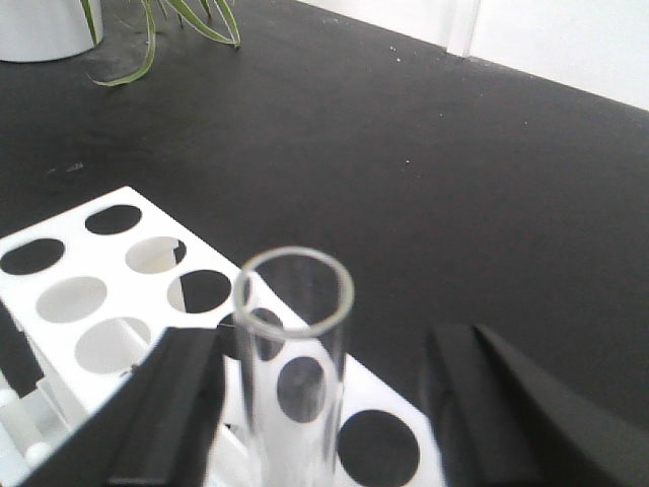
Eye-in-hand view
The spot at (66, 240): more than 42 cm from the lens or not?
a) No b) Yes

a

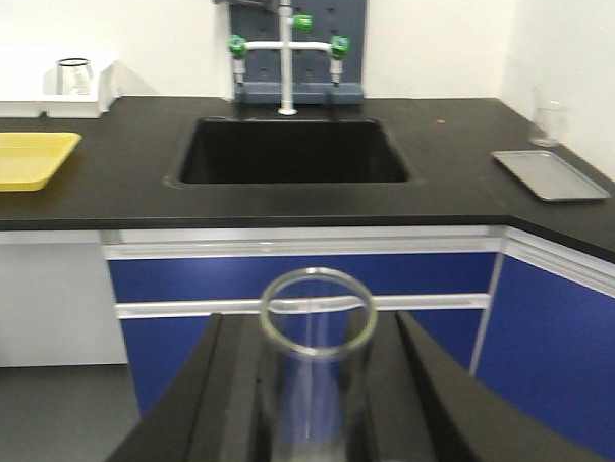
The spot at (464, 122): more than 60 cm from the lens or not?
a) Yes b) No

a

